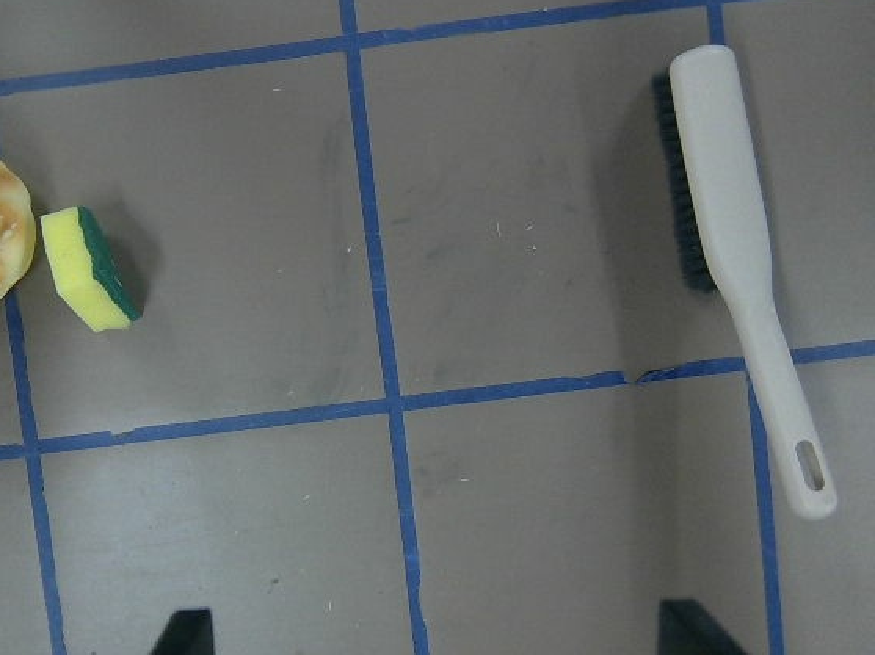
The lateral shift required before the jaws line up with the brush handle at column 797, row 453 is 22.3 centimetres right.
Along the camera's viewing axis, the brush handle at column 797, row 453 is 40.8 centimetres out.
